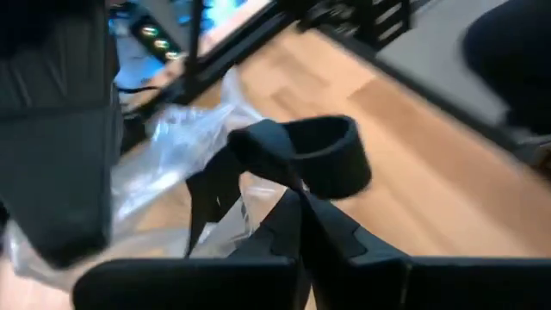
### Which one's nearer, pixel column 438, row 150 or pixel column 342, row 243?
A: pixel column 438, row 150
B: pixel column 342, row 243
B: pixel column 342, row 243

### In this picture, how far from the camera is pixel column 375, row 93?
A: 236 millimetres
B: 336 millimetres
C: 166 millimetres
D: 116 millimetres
B: 336 millimetres

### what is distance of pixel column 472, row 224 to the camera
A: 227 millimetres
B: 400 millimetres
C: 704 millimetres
A: 227 millimetres

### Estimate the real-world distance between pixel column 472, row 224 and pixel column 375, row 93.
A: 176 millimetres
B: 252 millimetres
A: 176 millimetres

